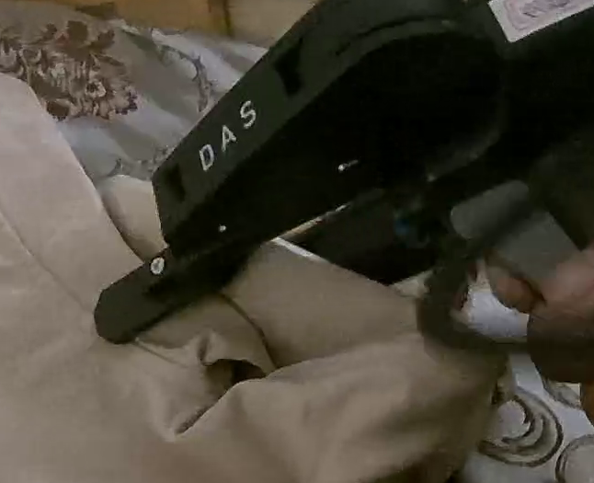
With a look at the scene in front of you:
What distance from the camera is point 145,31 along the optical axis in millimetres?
636

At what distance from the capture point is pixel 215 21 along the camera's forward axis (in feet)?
2.026

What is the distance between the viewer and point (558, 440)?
25.3 cm

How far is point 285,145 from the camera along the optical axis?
0.143 metres

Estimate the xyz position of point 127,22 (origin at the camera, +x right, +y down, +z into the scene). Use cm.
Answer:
(-17.2, -22.7, 66.5)

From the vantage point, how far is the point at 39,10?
25.66 inches

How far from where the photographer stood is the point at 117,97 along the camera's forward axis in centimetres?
58.4

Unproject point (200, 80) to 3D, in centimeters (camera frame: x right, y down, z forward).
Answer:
(-8.6, -14.6, 60.4)

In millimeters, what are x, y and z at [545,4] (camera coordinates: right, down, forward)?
(50, -50, 128)

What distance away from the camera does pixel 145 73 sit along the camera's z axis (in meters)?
0.613

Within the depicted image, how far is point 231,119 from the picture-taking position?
15.2 cm

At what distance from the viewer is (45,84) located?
57.9 cm
